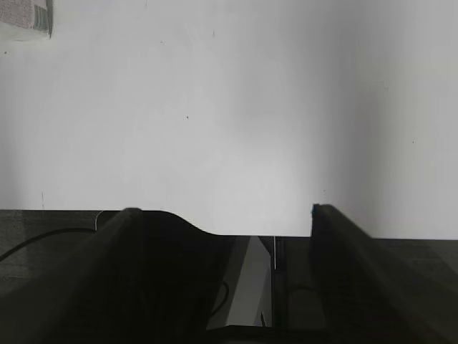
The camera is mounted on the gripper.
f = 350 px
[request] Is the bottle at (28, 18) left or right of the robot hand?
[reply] I'd say left.
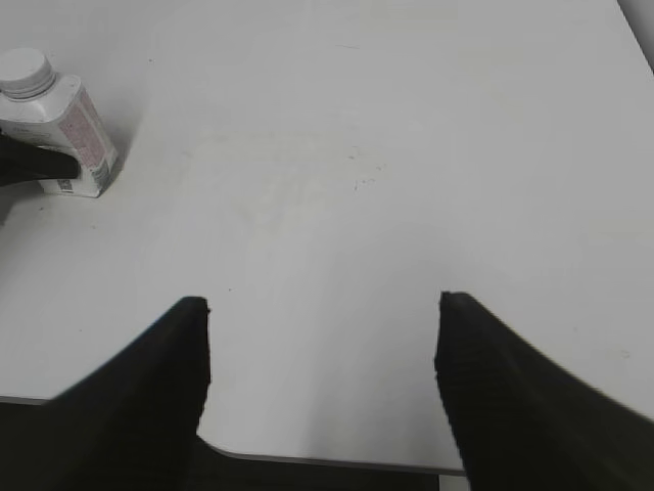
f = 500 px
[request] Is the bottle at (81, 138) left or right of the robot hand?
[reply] I'd say left.
